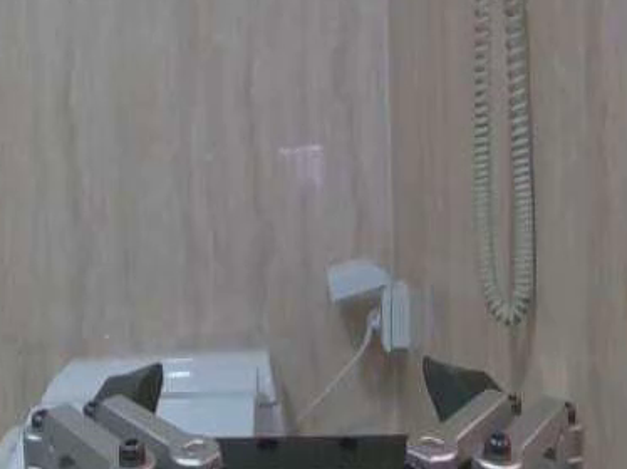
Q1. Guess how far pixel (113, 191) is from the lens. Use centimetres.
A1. Maybe 115.3 centimetres.

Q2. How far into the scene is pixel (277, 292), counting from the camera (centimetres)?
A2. Around 117.4 centimetres.

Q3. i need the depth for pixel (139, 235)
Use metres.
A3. Roughly 1.157 metres from the viewpoint.

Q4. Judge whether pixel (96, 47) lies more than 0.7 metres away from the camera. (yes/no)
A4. Yes.

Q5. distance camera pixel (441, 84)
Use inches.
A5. The depth is 30.8 inches.

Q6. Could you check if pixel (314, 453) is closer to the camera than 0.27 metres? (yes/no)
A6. Yes.

